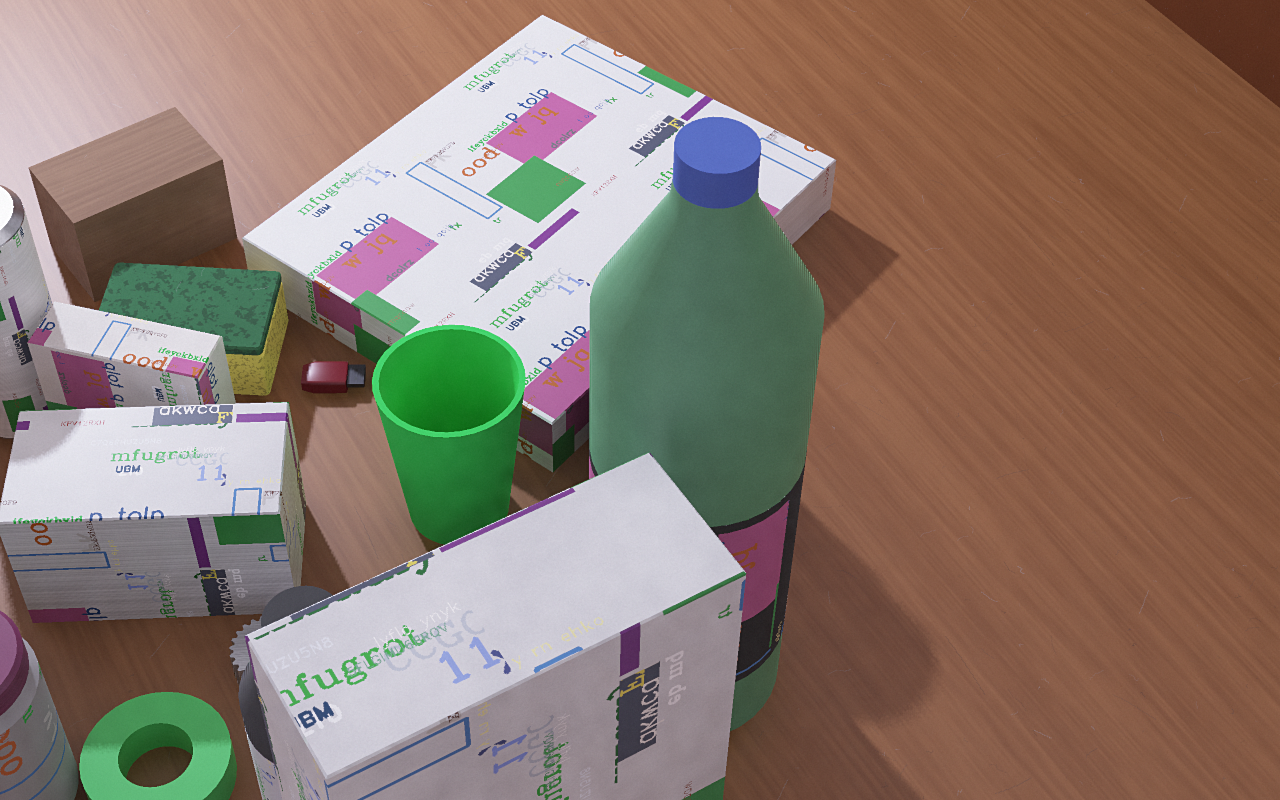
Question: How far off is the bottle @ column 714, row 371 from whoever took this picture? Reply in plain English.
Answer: The bottle @ column 714, row 371 lies at roughly 678 mm from the camera.

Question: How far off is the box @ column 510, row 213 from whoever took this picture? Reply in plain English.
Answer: Along the camera's viewing axis, the box @ column 510, row 213 is 1029 mm out.

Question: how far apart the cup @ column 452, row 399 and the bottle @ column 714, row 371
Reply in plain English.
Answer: distance from the cup @ column 452, row 399 to the bottle @ column 714, row 371 is roughly 271 mm

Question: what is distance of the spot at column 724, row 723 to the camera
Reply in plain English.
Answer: In this image, the depth of the spot at column 724, row 723 is roughly 723 mm.

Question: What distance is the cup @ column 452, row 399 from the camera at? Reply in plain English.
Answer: From the lens, the cup @ column 452, row 399 is about 922 mm away.

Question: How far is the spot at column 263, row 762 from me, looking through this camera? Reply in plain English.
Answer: The camera is separated from the spot at column 263, row 762 by 745 mm.

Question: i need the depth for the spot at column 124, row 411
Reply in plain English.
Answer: The spot at column 124, row 411 has a depth from the camera of 877 mm.

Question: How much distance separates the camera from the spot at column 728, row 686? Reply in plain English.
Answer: The picture puts the spot at column 728, row 686 at a depth of 705 mm.

